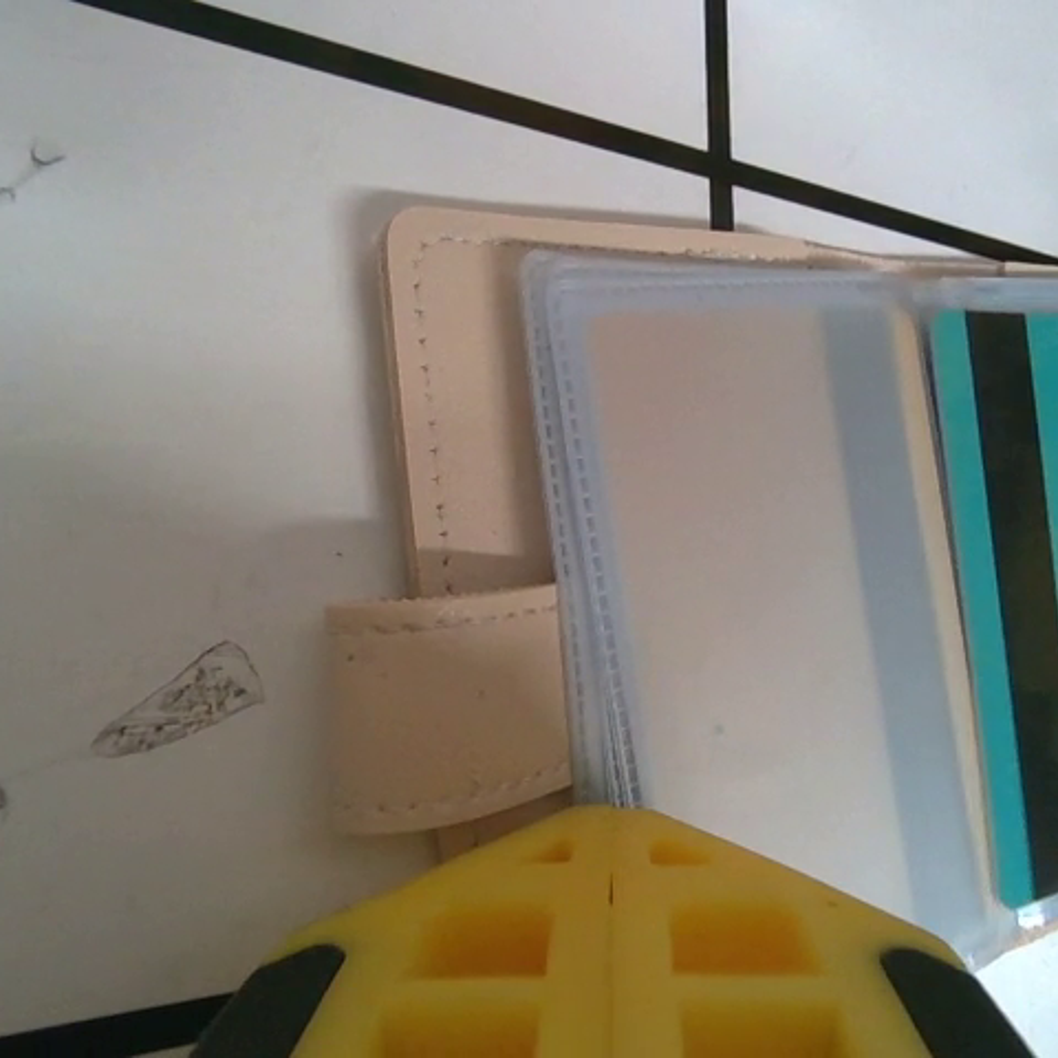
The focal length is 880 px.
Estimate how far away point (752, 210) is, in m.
0.123
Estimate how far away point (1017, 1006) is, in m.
0.131
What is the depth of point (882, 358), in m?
0.121
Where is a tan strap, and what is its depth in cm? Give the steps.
Location: (450, 737)
Opposite edges: (335, 719), (563, 701)
Span in the image = √((563 − 335)² + (719 − 701)²) = 229 px
Real span ≈ 2.4 cm
Distance from the camera = focal length × real span ÷ span in the image = 880 × 2.4 ÷ 229 = 9.2 cm
